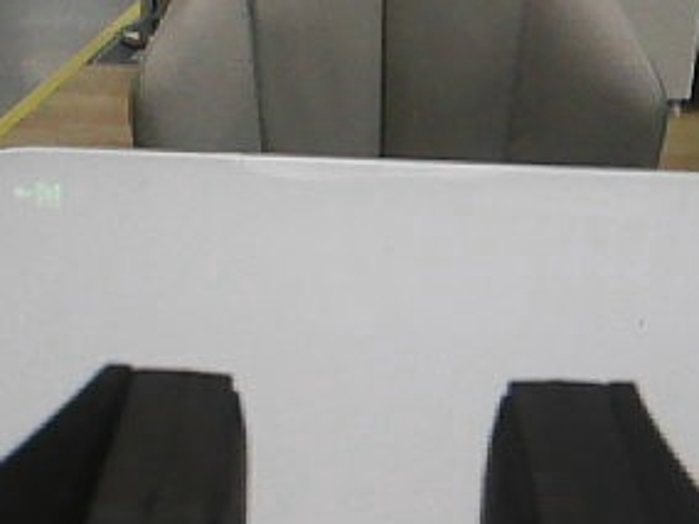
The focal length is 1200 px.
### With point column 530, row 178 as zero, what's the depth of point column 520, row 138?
around 254 millimetres

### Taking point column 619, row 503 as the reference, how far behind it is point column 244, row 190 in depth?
around 767 millimetres

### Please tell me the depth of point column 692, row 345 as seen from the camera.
around 666 millimetres

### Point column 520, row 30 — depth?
around 1137 millimetres

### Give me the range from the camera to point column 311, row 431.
around 585 millimetres

